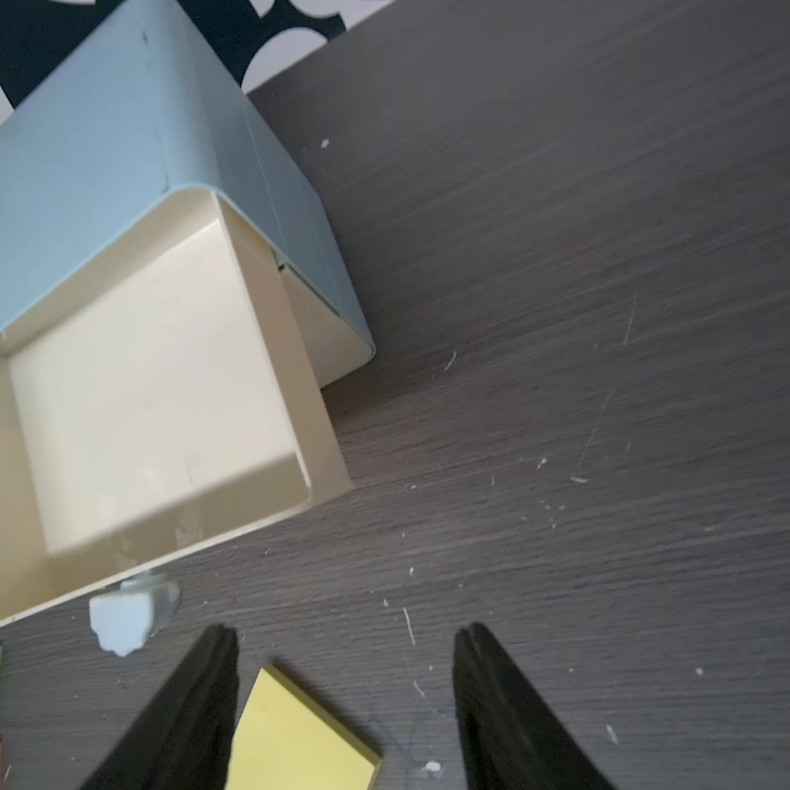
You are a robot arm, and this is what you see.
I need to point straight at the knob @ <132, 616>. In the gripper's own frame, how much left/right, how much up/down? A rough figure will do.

Move the gripper 8cm left and 5cm down.

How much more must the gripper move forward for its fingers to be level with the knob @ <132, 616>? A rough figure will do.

Approx. 5cm.

